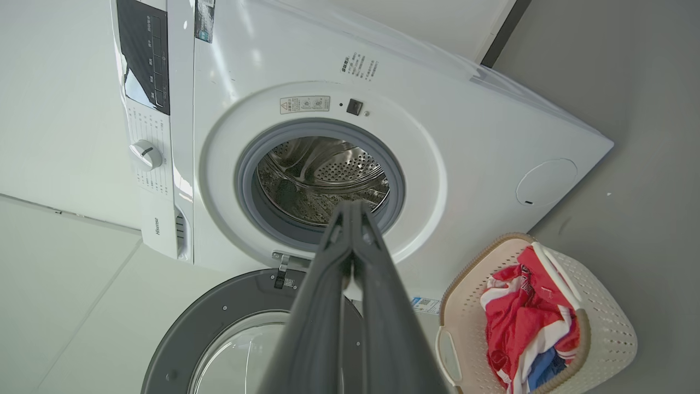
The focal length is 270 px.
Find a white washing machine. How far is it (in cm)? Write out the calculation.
Location: (299, 111)
Edges: (128, 137), (597, 161)
Size in the image = √((597 - 128)² + (161 - 137)²) = 470 px
Actual size ≈ 84.9 cm
Depth = focal length · actual size / size in the image = 270 · 84.9 / 470 = 48.8 cm
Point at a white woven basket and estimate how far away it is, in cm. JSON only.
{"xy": [606, 353], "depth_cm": 33.3}
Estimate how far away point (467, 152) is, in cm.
46.5
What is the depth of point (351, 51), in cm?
37.1
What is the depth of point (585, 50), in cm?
59.1
